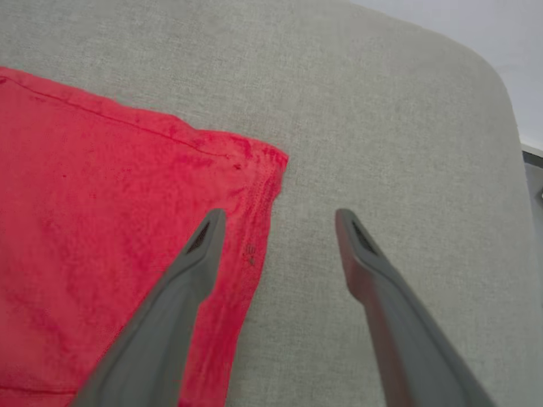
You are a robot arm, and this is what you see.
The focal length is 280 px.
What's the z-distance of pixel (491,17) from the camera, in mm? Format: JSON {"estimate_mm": 432}
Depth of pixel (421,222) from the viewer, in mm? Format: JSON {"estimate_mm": 220}
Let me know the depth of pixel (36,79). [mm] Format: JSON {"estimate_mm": 191}
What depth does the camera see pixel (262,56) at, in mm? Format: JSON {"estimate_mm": 241}
